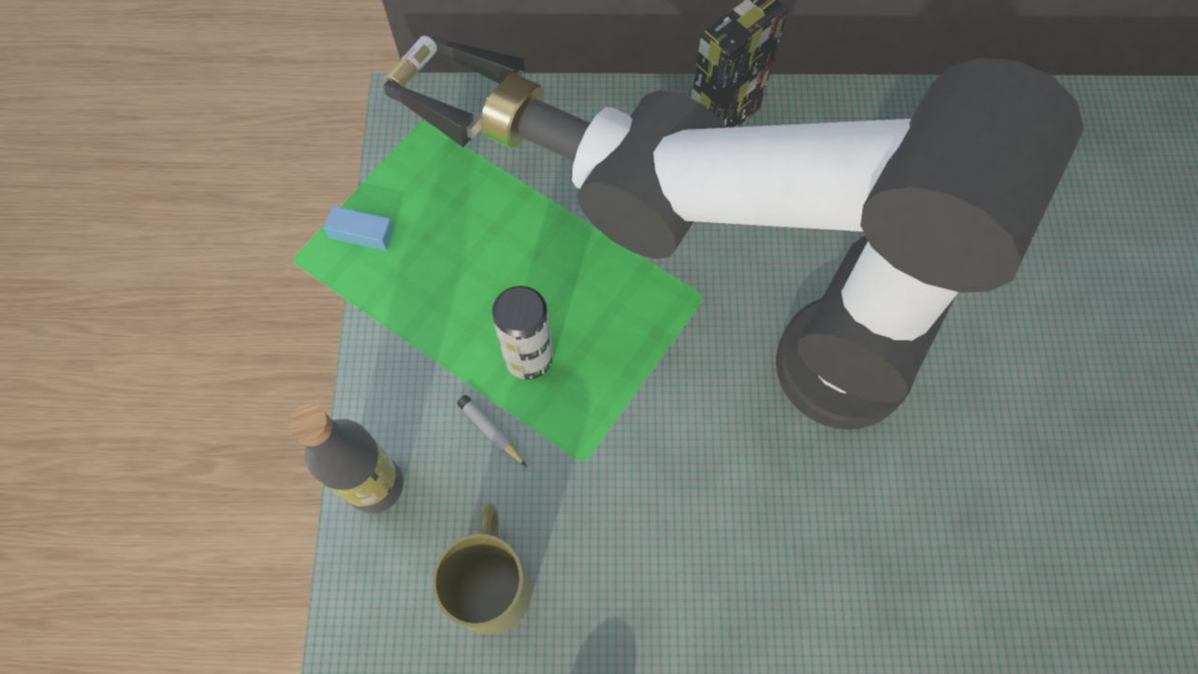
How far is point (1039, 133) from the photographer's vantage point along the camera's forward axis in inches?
22.69

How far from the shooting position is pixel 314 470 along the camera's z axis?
2.548 feet

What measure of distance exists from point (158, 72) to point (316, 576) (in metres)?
1.46

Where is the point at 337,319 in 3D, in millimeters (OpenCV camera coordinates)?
(-498, -33, 1704)

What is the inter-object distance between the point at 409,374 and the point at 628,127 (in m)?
0.36

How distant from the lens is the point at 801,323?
953 mm

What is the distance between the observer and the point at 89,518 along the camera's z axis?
5.133ft

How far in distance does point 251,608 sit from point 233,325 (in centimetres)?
52.6

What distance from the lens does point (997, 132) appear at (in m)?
0.57

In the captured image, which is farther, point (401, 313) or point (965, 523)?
point (401, 313)

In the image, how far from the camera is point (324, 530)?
90.6 centimetres

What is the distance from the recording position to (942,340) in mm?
984

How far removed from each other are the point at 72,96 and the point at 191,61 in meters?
0.25

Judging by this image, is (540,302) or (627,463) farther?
(627,463)

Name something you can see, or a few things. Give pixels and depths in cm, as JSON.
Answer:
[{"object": "box", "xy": [738, 60], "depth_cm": 94.0}]

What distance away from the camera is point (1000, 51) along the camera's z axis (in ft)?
4.28

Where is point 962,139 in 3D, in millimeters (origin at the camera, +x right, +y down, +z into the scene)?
(233, -126, 574)

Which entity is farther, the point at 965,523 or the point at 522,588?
the point at 965,523
